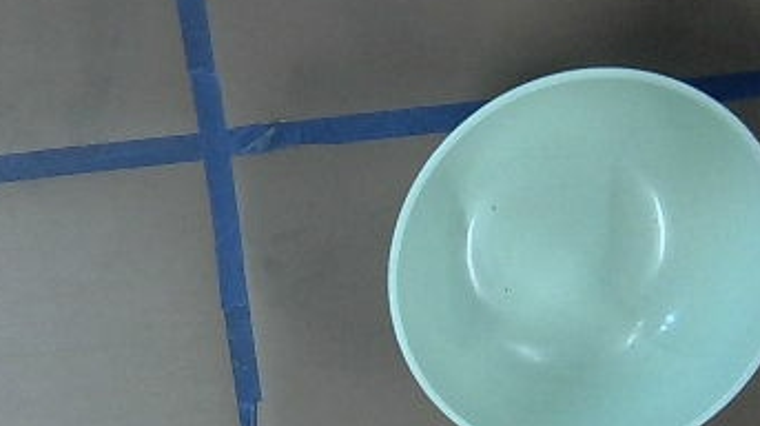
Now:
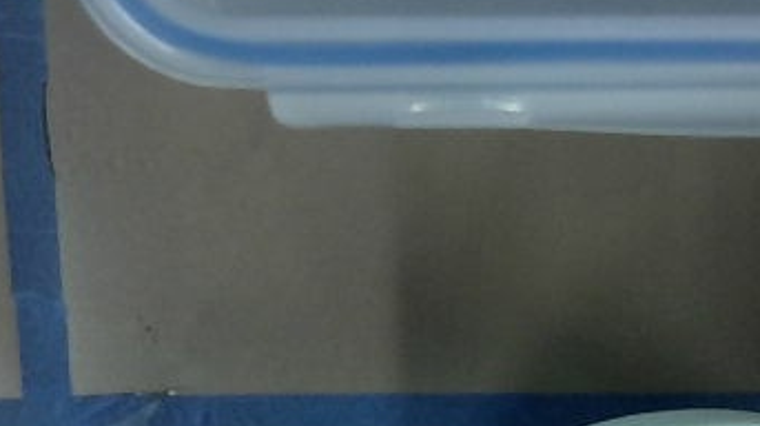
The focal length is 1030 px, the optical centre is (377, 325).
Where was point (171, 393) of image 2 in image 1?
[282, 121]
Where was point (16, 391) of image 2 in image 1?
[195, 129]
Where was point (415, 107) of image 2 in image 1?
out of view
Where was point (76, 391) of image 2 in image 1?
[228, 125]
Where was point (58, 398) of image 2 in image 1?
[219, 131]
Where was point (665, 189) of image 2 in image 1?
out of view
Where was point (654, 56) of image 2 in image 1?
out of view
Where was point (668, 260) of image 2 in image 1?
[558, 10]
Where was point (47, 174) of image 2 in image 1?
out of view
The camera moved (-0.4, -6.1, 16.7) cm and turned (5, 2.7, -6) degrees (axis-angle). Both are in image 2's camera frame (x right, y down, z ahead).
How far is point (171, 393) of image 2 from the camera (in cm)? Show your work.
Same point in image 1: (282, 121)
Lens distortion: small
Corrected for the turn = (282, 121) rotated by (-5, -2.7, 6) degrees = (252, 201)
Shift in y = 201 - 393 = -192 px
Pixels from centre = 201 - 325 = -124 px
Depth = (focal length * move down - pixels from centre * move ahead) / shift = (1030 * (-6.1) - (-124) * 16.7) / (-192) = (-6283 - (-2070.8)) / (-192) = -4212.2 / (-192) = 21.9 cm
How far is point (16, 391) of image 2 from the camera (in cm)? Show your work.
Same point in image 1: (195, 129)
Lens distortion: small
Corrected for the turn = (195, 129) rotated by (-5, -2.7, 6) degrees = (164, 199)
Shift in y = 199 - 391 = -192 px
Pixels from centre = 199 - 325 = -126 px
Depth = (focal length * move down - pixels from centre * move ahead) / shift = (1030 * (-6.1) - (-126) * 16.7) / (-192) = (-6283 - (-2104.2)) / (-192) = -4178.8 / (-192) = 21.8 cm
